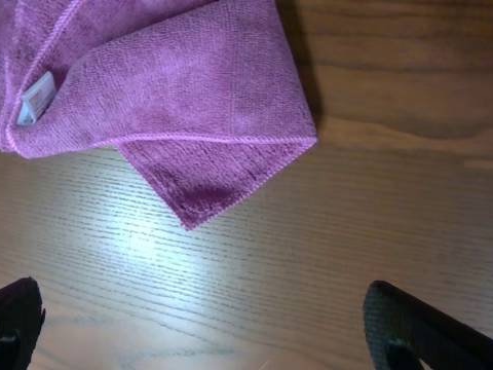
Operator: Does the cloth seen at <173, 70> appear on the left or right relative to the tool tip? Reply in plain English.
Robot: That's left.
Operator: Robot self-check: advance 200 mm in gripper direction; still short of the cloth seen at <173, 70>?
Robot: no
Operator: Should the arm shift up or down, in the image from its camera, to be aimed at the cloth seen at <173, 70>? Reply in plain English.
Robot: Head up to aim at the cloth seen at <173, 70>.
